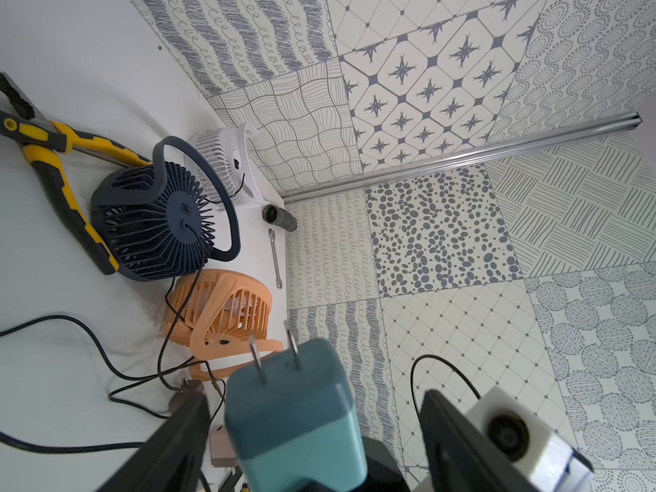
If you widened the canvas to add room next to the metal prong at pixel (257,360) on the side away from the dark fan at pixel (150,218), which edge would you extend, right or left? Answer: right
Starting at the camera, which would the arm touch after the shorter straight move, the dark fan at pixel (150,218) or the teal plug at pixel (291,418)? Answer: the teal plug
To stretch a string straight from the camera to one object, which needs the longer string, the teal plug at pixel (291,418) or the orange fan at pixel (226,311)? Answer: the orange fan
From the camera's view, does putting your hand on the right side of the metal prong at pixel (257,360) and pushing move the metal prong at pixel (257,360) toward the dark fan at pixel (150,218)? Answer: yes
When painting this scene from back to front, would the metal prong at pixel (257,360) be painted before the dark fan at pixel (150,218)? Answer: no
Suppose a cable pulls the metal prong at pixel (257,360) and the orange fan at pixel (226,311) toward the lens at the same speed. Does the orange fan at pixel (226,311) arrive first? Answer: no
